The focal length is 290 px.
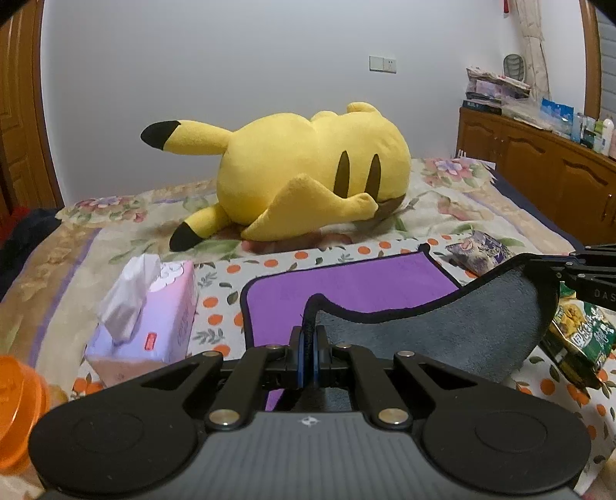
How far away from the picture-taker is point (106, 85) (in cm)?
100.1

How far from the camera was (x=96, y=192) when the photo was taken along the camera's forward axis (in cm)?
131.9

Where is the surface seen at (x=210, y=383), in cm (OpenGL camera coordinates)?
(-3.1, -3.6, -8.0)

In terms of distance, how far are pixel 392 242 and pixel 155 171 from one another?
1.432 metres

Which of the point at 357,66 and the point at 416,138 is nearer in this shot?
the point at 357,66

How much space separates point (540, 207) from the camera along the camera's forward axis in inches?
43.20

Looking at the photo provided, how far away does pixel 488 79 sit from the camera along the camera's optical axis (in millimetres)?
1217

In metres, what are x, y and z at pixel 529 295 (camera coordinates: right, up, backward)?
(0.199, -0.027, -0.203)

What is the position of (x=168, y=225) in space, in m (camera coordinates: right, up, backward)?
(-0.324, 0.094, -0.592)

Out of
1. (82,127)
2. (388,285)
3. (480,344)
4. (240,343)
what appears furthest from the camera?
(82,127)

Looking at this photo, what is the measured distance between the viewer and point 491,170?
872mm

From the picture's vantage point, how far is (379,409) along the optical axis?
6.1 cm

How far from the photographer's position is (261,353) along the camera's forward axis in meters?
0.097

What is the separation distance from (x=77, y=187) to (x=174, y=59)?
37.18 inches

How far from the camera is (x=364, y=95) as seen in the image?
1.398 meters

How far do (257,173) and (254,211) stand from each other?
0.221 ft

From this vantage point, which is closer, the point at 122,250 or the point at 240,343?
the point at 240,343

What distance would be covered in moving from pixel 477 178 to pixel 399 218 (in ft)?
1.589

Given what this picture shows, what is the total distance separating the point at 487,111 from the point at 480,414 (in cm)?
190.0

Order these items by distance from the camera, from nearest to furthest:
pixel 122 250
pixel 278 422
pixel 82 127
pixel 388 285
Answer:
pixel 278 422, pixel 388 285, pixel 122 250, pixel 82 127

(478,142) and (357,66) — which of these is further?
(478,142)

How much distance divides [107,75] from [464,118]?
2.173 metres

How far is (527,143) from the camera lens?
1074 mm
